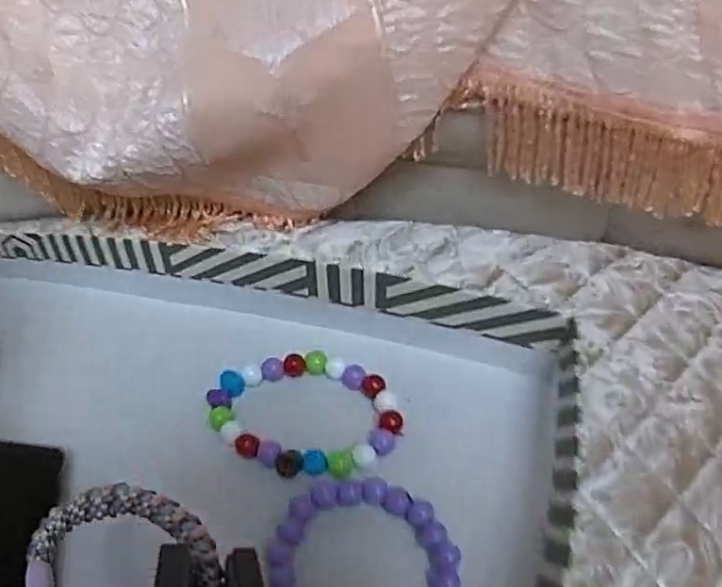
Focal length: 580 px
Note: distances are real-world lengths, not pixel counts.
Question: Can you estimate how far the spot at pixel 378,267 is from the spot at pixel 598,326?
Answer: 4.5 in

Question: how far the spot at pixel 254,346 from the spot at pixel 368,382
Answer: 2.2 in

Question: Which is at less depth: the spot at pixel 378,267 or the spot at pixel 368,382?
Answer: The spot at pixel 368,382

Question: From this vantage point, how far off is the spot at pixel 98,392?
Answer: 9.1 in

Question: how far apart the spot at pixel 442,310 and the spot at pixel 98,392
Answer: 6.0 in

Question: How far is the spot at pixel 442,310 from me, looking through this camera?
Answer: 9.1 in

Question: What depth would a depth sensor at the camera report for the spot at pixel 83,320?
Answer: 10.5 in

